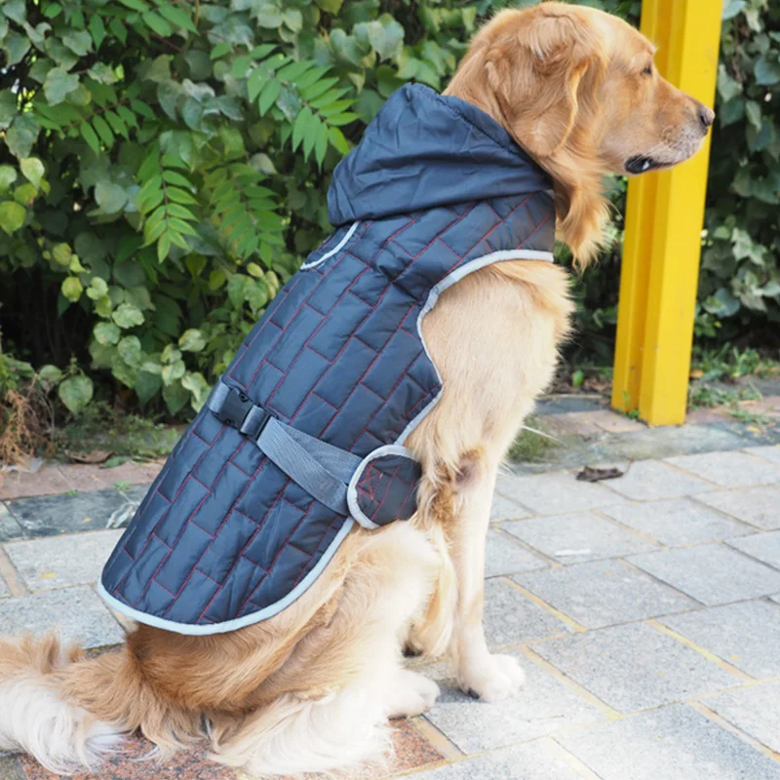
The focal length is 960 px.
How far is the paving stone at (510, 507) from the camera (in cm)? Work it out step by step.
Endpoints: (491, 513), (530, 513)
True span ≈ 15.5 cm
Apparent span = 530 - 491 = 39 px
Depth = focal length · true span / apparent span = 960 · 15.5 / 39 = 381.5 cm
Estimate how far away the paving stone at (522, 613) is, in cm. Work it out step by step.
Endpoints: (485, 629), (571, 629)
True span ≈ 26.3 cm
Apparent span = 571 - 485 = 86 px
Depth = focal length · true span / apparent span = 960 · 26.3 / 86 = 293.6 cm
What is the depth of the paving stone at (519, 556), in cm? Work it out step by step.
Endpoints: (486, 565), (548, 565)
True span ≈ 21.5 cm
Apparent span = 548 - 486 = 62 px
Depth = focal length · true span / apparent span = 960 · 21.5 / 62 = 332.9 cm
